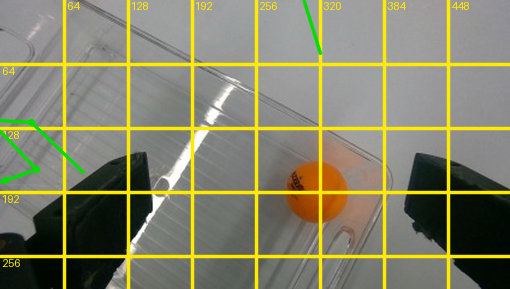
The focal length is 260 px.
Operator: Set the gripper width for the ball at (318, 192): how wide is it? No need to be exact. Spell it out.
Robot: Four centimetres.
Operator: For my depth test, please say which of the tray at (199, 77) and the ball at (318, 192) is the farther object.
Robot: The tray.
